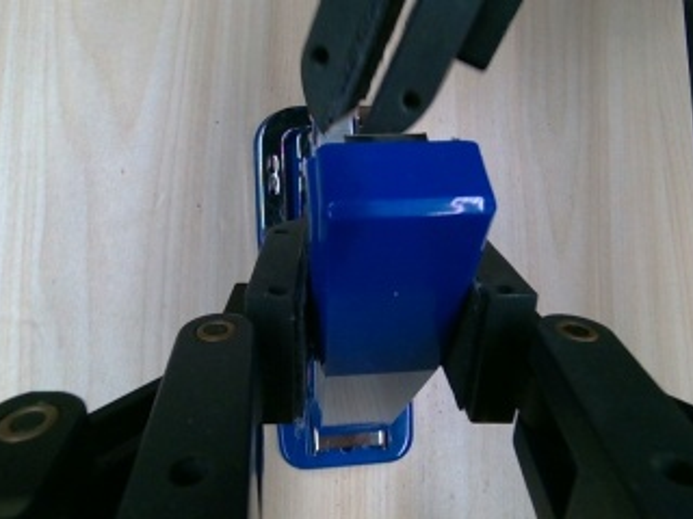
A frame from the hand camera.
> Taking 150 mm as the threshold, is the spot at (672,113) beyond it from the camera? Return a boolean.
True
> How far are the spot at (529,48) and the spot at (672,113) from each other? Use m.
0.070 m.
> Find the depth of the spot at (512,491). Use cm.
18.0 cm.
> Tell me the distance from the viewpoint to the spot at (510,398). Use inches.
3.0 in.
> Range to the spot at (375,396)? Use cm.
9.5 cm.
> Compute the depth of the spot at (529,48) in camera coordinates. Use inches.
8.1 in.
